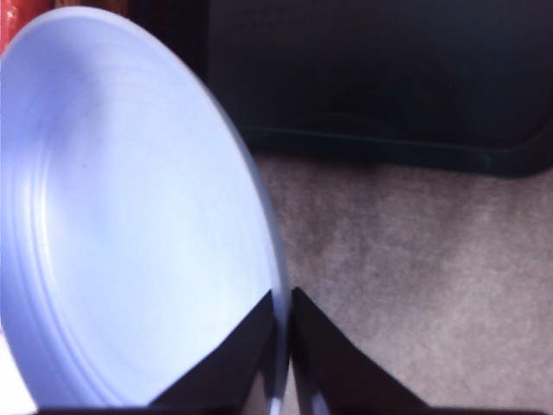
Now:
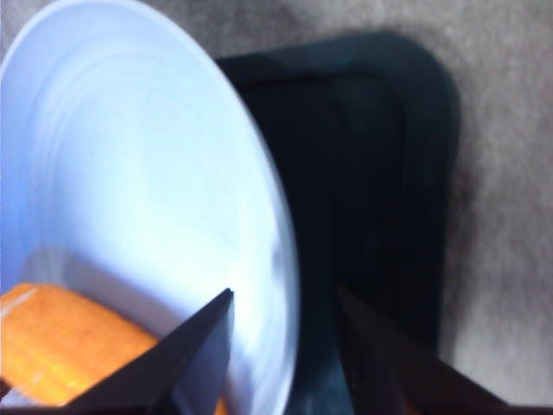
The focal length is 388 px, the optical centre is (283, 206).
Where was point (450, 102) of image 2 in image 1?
out of view
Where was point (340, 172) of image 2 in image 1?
out of view
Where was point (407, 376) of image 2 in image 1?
on the gripper
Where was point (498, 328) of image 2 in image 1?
out of view
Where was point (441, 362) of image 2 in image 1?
on the gripper
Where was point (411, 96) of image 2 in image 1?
out of view
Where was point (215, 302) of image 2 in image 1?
on the gripper
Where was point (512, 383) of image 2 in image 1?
out of view
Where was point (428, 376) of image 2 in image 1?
on the gripper
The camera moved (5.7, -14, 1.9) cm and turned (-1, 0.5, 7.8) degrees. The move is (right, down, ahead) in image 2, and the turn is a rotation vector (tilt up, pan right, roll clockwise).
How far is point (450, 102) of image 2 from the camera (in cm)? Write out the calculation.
In image 1: out of view, so can't triangulate
Depth ≈ 10.1 cm
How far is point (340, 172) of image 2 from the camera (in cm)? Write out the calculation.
In image 1: out of view, so can't triangulate
Depth ≈ 12.1 cm
